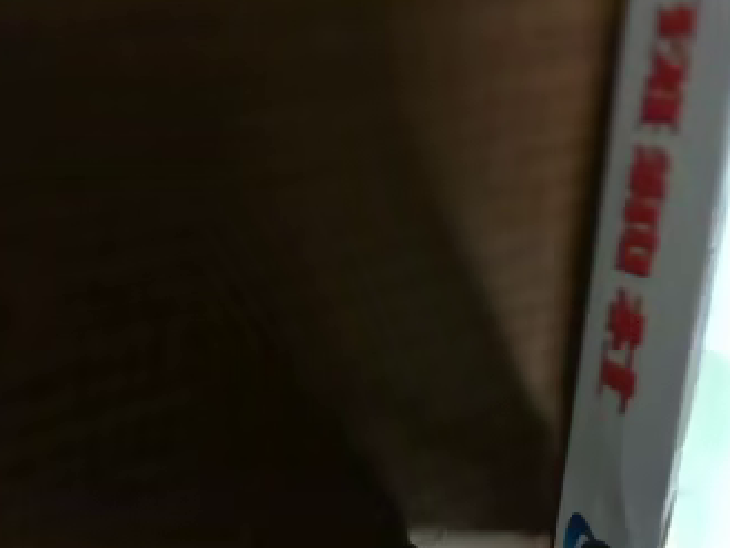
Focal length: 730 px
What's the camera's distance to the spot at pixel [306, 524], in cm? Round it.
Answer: ~9 centimetres
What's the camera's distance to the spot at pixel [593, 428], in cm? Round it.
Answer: ~9 centimetres
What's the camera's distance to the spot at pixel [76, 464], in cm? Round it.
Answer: ~8 centimetres
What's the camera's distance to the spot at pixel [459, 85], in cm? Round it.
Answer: ~8 centimetres
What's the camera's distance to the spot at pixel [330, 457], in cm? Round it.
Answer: ~9 centimetres
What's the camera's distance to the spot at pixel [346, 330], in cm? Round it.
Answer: ~9 centimetres
